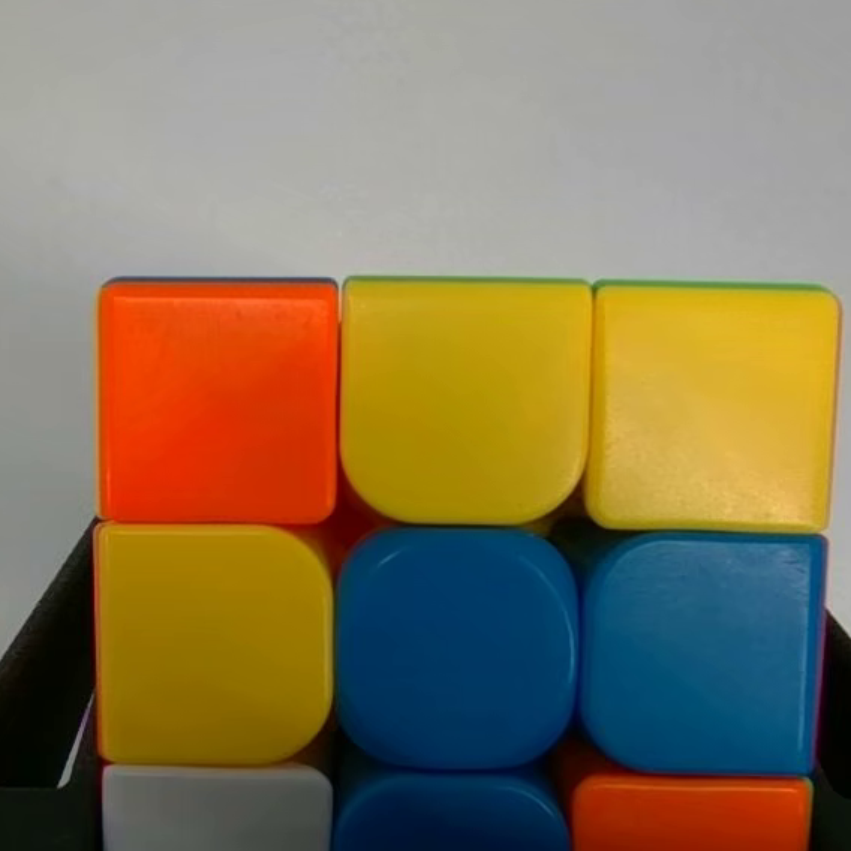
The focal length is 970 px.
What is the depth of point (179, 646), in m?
0.08
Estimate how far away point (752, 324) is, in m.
0.08
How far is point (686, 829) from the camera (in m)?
0.08
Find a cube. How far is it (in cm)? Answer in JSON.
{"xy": [713, 352], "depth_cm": 7.9}
